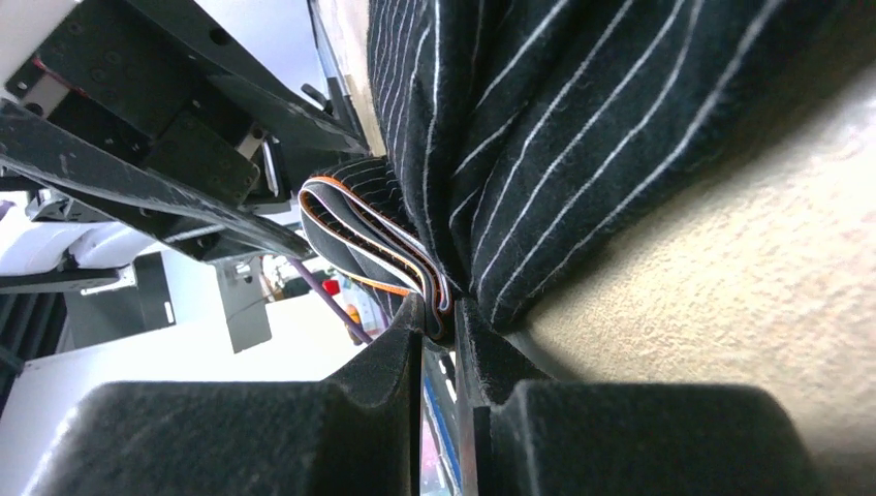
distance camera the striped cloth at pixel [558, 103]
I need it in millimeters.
63
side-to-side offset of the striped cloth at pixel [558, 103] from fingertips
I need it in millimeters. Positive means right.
17
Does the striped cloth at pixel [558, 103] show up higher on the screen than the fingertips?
yes
